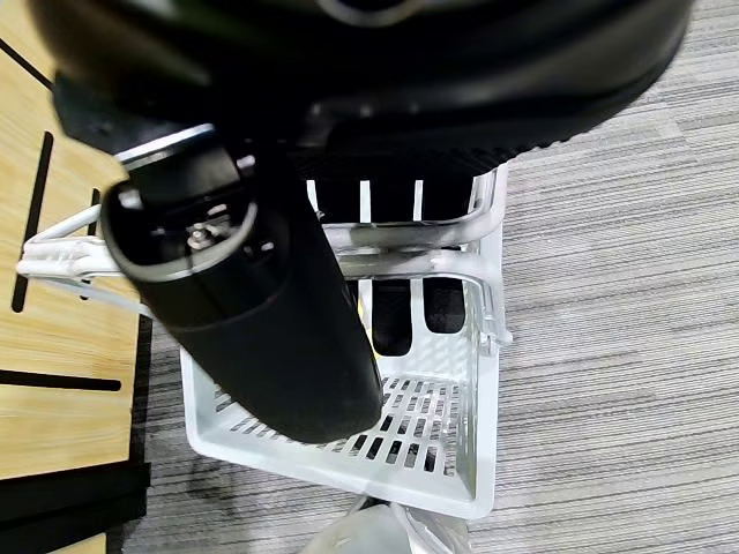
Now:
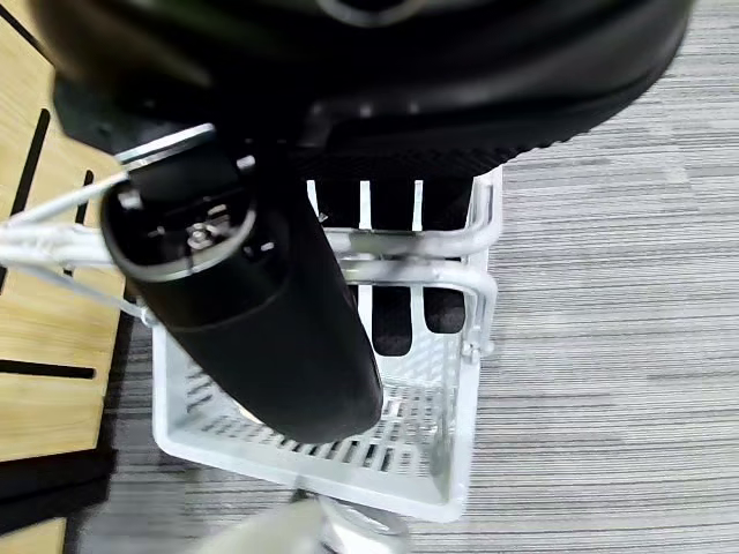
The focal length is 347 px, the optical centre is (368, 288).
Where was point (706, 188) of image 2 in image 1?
[700, 139]
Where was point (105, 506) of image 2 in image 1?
[144, 521]
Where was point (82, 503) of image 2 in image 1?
[121, 519]
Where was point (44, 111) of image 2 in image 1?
[47, 133]
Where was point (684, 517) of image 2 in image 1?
[726, 464]
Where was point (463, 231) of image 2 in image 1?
moved
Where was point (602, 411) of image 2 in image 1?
[628, 368]
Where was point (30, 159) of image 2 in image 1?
[38, 181]
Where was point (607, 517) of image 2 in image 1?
[649, 473]
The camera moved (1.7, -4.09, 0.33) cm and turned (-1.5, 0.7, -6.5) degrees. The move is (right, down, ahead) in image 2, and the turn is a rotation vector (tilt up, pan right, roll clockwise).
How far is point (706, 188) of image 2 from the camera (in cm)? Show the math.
Match in image 1: (700, 139)
Lens distortion: small
Corrected for the turn = (700, 139) rotated by (1.5, -0.7, 6.5) degrees = (710, 168)
Parallax in y = 168 − 188 = -20 px
Pixels from centre = 168 − 288 = -120 px
Depth = (focal length × move down − pixels from centre × move ahead) / parallax = (347 × (-4.09) − (-120) × 0.33) / (-20) = (-1419.23 − (-39.6)) / (-20) = -1379.63 / (-20) = 69.0 cm
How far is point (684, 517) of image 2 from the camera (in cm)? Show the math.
Match in image 1: (726, 464)
Lens distortion: too large to triangulate
Depth ≈ 52.9 cm
